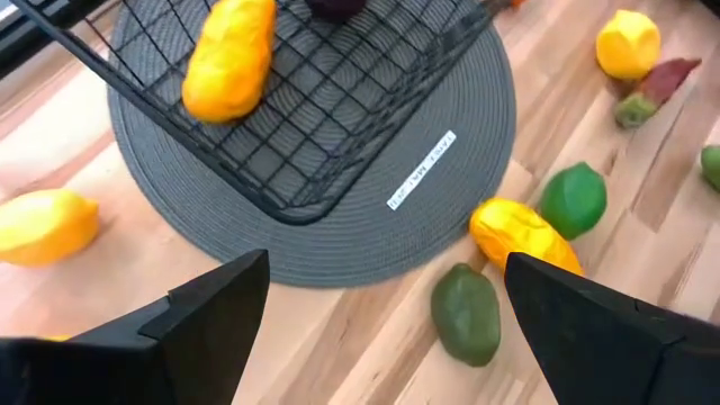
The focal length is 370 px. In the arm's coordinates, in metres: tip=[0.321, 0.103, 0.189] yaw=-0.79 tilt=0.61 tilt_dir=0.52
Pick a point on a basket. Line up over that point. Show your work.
Basket: at (305, 102)
Spot straight below the gripper: (332, 284)
Gap right in the picture ≈ -0.028 m
Gap up in the picture ≈ 0.159 m
Picture right, in the arm's axes = (cos(yaw), sin(yaw)) = (cos(-0.79), sin(-0.79)) = (0.704, -0.710)
Picture up, in the arm's axes = (-sin(yaw), cos(yaw)) = (0.710, 0.704)
Move = gap right · picture right + gap up · picture up = -0.028 · (0.704, -0.710) + 0.159 · (0.710, 0.704) = (0.093, 0.132) m
Goal = tip + move = (0.321, 0.103) + (0.093, 0.132) = (0.414, 0.235) m
Distance to move = √(0.093² + 0.132²) = 0.161 m
Lined up already (within 0.02 m)? 0.161 ≥ 0.02, so no
